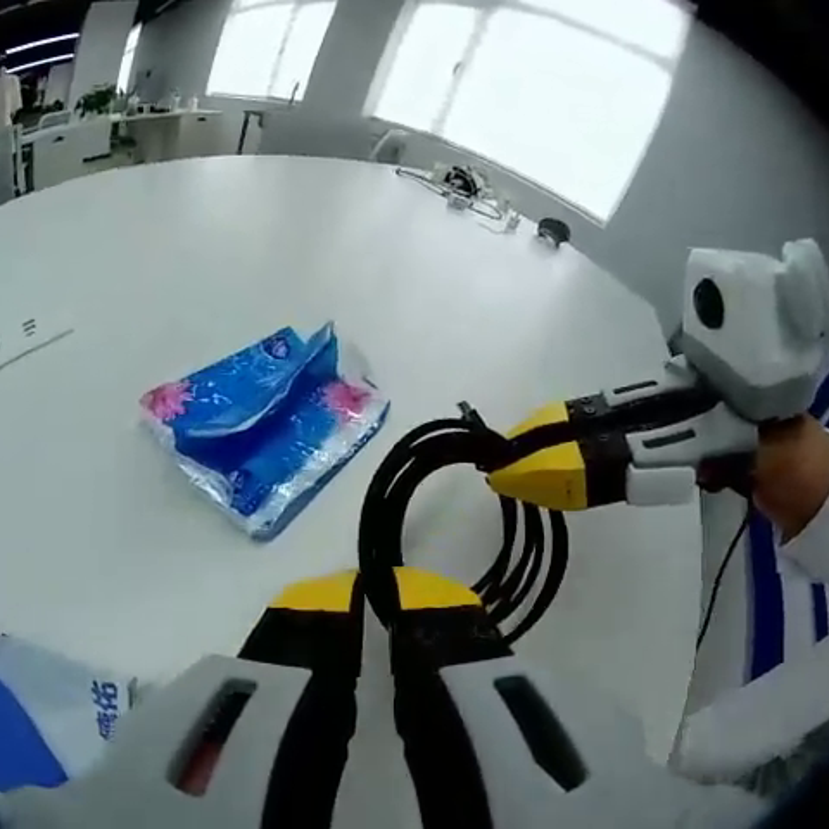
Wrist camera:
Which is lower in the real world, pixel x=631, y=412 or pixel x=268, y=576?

Pixel x=268, y=576

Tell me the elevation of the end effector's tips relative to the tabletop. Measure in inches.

2.0 inches

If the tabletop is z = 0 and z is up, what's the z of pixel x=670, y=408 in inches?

4.8 inches

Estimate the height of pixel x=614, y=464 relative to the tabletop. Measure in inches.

4.0 inches

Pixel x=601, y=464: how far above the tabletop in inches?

3.8 inches

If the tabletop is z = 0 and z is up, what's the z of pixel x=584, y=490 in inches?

3.3 inches

